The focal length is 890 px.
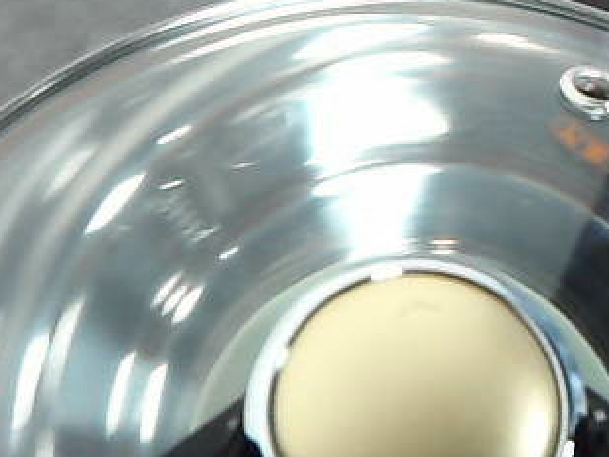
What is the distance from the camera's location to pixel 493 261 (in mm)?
174

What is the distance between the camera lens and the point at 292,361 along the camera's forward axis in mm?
115

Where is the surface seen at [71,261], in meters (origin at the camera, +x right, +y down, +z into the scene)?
(-0.042, 0.006, 0.172)

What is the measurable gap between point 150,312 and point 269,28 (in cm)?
5.9

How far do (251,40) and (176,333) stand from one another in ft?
0.192

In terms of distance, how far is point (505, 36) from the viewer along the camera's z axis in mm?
170

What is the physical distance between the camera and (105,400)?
0.562 feet

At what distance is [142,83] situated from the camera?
0.573 feet

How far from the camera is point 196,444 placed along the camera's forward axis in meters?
0.113

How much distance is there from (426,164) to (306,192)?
0.081 ft

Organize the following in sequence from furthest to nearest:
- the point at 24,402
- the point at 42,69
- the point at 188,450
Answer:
the point at 42,69, the point at 24,402, the point at 188,450

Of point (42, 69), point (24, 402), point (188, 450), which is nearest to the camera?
point (188, 450)

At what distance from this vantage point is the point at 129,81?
0.175 m

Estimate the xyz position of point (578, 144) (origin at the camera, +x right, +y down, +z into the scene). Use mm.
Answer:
(53, -16, 170)

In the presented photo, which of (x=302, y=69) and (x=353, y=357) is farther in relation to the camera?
(x=302, y=69)

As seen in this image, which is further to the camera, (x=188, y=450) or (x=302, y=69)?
(x=302, y=69)

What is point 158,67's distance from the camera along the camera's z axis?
0.573ft

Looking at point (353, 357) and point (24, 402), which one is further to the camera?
point (24, 402)

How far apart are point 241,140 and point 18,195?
41 mm

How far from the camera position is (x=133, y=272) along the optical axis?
175 mm

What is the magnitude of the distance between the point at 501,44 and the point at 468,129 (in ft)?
0.057

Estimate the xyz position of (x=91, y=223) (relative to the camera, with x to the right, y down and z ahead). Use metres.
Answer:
(-0.039, -0.001, 0.173)
